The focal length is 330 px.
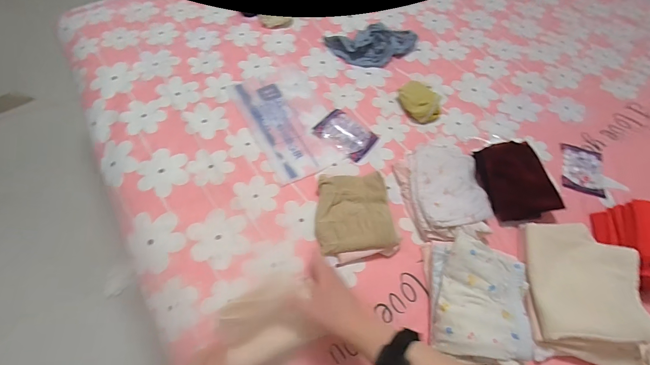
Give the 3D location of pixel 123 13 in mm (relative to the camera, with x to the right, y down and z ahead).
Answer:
(-472, -397, 783)

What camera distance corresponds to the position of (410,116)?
2.211 feet

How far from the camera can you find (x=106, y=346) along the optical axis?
0.938m

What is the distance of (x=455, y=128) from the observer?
0.665 meters

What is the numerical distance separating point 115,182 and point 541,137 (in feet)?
2.699

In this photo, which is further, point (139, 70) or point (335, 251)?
point (139, 70)

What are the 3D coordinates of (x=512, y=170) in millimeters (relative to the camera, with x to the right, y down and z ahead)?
(339, -22, 583)

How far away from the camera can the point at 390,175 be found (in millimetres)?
604

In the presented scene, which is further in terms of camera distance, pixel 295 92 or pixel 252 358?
pixel 295 92

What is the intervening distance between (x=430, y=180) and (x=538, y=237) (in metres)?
0.191

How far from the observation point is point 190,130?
0.627 meters

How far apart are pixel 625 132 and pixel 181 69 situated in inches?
36.67

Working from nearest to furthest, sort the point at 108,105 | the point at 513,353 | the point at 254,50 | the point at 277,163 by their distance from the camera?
1. the point at 513,353
2. the point at 277,163
3. the point at 108,105
4. the point at 254,50

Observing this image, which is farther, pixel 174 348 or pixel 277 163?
pixel 277 163

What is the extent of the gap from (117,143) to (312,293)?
0.464 metres

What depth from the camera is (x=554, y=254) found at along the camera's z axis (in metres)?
0.502

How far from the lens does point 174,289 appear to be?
1.616 ft

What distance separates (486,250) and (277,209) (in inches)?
13.20

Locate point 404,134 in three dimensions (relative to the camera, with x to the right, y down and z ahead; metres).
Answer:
(0.160, -0.096, 0.653)

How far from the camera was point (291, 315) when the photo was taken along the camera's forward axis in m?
0.412

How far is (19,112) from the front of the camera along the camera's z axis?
4.852 feet

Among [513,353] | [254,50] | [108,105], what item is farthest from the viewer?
[254,50]

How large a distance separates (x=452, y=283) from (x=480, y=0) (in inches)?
31.18
